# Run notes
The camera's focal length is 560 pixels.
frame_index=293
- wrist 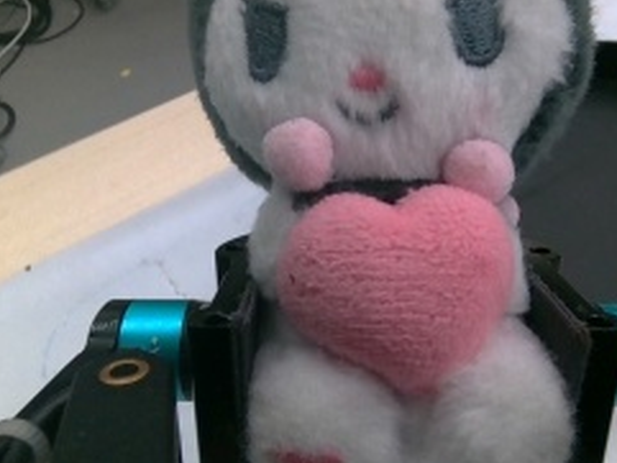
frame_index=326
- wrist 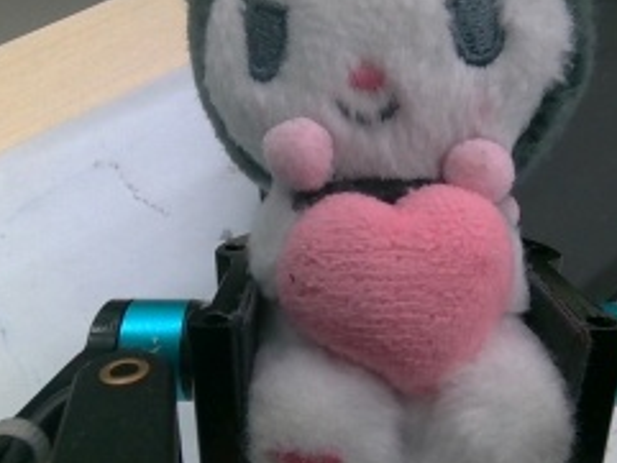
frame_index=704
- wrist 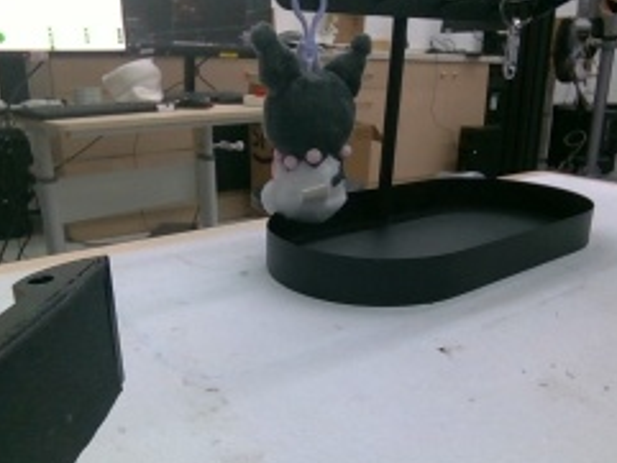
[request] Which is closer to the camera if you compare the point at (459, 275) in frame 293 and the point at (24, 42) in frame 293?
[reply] point at (459, 275) in frame 293
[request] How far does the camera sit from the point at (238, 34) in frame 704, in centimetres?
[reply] 201.2
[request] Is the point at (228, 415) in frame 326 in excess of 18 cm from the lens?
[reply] Nope
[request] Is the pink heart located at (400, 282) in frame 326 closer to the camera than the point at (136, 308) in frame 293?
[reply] Yep
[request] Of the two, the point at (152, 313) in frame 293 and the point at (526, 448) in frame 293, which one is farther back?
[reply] point at (152, 313) in frame 293
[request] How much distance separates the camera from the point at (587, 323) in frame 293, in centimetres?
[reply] 7.4
